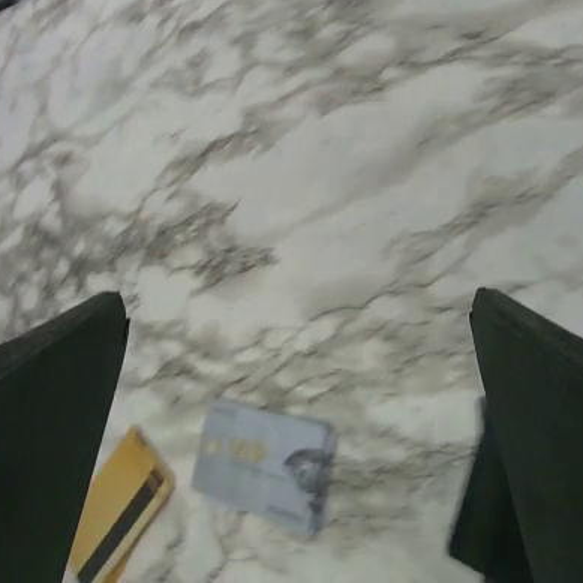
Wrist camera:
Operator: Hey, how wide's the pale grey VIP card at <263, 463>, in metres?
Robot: About 0.054 m across.
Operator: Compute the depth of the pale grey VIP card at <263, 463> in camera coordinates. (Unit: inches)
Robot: Estimated at 13.0 in.
